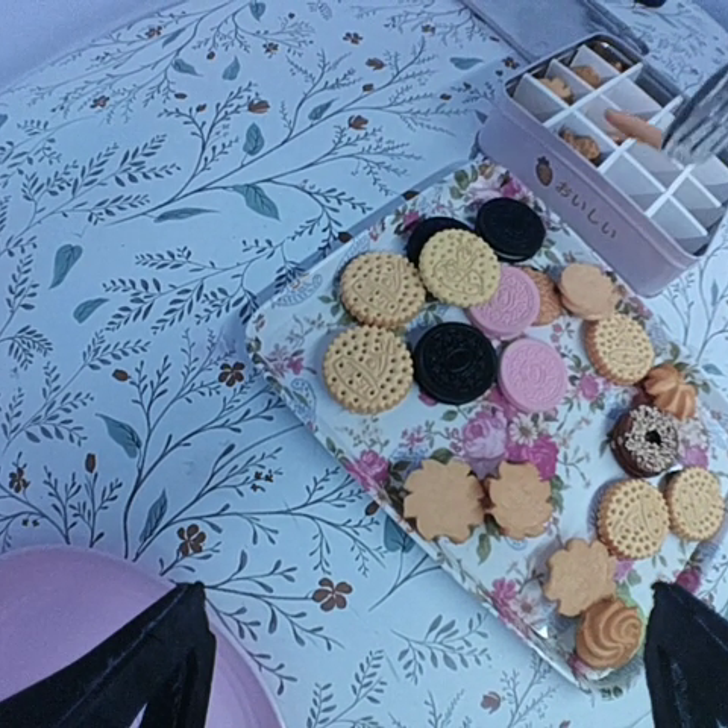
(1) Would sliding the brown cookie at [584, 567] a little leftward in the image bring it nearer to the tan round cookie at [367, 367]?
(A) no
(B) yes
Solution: (B)
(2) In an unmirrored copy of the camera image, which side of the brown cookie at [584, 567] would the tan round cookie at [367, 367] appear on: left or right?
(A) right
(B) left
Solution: (B)
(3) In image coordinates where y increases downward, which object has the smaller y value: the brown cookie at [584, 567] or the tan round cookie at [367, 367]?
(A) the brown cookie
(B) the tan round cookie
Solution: (B)
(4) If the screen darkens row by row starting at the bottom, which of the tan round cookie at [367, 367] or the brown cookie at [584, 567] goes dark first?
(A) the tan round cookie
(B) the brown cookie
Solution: (B)
